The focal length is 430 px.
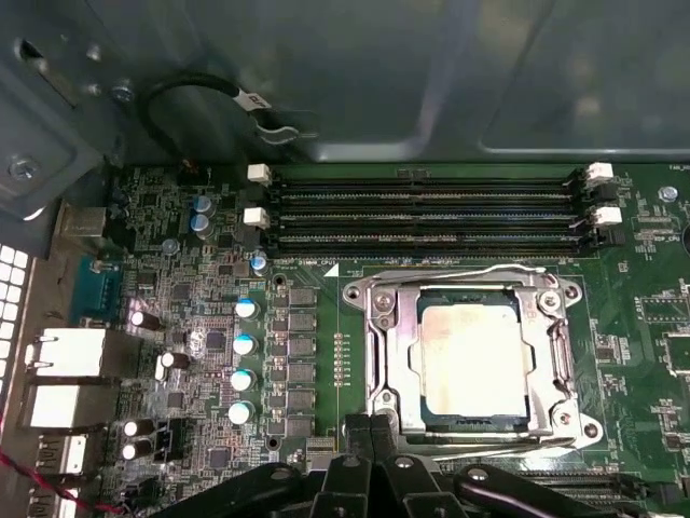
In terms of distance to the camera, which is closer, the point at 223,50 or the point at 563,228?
the point at 223,50

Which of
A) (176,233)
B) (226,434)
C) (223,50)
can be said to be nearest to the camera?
(223,50)

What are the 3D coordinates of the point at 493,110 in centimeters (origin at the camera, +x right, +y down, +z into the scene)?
(6.0, -6.0, 16.8)

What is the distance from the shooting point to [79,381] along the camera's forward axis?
15.1cm

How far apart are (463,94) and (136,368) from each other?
16.9cm

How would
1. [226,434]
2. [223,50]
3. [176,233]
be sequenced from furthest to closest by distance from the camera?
1. [176,233]
2. [226,434]
3. [223,50]

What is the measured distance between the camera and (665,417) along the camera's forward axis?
17.0cm

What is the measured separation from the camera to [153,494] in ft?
0.534

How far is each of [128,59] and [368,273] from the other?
0.119 meters

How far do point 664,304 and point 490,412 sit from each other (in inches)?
3.68

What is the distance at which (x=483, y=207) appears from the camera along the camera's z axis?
192 millimetres

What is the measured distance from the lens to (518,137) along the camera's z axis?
187mm

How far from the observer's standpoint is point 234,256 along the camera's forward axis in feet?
0.622

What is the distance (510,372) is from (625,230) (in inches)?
3.49

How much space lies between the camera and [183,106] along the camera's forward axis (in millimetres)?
160

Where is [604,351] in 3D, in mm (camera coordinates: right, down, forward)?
(109, 37, 177)

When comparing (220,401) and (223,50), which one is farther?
(220,401)

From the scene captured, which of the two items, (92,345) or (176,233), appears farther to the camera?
(176,233)

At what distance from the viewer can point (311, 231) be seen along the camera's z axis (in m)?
0.190

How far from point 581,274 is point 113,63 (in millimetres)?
200

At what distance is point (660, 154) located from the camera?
19.7cm

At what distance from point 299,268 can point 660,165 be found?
0.581 ft

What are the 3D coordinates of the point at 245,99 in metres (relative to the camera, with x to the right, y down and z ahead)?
(-0.037, -0.062, 0.161)
